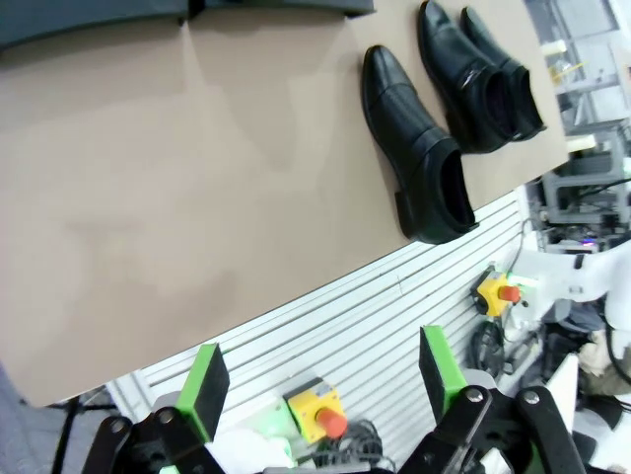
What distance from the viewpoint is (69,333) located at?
0.937 feet

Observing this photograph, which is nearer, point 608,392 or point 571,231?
point 608,392

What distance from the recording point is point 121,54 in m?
0.296

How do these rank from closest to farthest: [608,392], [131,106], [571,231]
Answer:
[131,106]
[608,392]
[571,231]

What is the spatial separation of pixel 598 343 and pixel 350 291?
2561 mm

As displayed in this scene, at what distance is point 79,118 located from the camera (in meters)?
0.282

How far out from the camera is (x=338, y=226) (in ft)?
1.417

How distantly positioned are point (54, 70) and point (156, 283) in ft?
0.821

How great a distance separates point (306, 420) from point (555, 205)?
2471 millimetres

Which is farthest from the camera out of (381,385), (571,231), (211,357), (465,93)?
(571,231)

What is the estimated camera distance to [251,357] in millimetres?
527

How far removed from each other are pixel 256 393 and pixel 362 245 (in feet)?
0.961

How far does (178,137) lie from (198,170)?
4.0cm

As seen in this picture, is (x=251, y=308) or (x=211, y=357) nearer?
(x=211, y=357)

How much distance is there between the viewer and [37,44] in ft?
0.806

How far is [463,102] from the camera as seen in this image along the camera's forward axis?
474mm

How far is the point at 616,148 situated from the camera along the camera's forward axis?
156.5cm

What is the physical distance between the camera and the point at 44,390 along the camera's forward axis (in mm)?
269

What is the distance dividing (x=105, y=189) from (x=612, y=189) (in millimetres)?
3217

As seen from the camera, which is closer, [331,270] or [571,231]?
[331,270]

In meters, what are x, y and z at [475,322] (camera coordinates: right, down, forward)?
(0.380, 0.191, 0.792)

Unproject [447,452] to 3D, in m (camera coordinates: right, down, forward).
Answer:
(0.031, 0.051, 0.073)

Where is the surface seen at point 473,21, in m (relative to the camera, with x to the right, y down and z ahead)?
(0.286, -0.407, 0.525)
